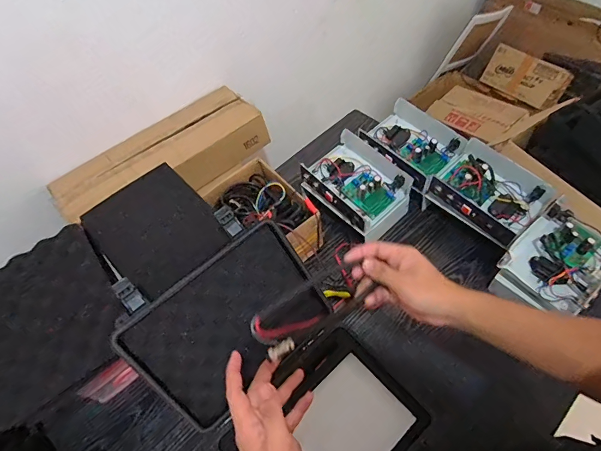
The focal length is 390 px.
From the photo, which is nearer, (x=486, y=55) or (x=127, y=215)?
(x=127, y=215)

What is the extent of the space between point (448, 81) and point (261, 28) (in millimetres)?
923

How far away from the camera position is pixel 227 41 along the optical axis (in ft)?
5.98

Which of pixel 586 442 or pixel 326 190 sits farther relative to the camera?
pixel 326 190

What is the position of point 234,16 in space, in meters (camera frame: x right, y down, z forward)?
(-0.294, -0.941, 1.766)

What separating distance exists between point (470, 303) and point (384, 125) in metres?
0.58

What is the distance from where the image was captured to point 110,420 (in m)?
0.68

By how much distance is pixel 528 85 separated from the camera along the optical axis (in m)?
1.64

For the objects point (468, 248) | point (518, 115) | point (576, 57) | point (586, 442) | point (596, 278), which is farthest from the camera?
point (576, 57)

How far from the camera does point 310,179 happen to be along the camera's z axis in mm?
837

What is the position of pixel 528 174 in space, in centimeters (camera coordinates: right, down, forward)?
(46.2, -10.2, 75.3)

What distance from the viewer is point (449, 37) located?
1719 mm

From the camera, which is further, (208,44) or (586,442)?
(208,44)

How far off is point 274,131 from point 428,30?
91.7 cm

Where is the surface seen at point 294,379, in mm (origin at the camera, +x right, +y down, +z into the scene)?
(-7, 188, 476)

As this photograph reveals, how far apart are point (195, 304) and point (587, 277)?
67.3 centimetres

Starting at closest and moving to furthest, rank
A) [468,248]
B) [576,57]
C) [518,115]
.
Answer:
[468,248] → [518,115] → [576,57]

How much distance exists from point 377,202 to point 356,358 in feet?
1.10

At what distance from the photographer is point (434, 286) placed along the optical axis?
18.51 inches

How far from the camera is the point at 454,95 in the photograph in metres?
1.65

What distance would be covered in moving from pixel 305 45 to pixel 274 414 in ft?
6.02

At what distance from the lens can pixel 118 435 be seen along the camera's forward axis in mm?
666

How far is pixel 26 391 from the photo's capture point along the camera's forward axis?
0.58 m
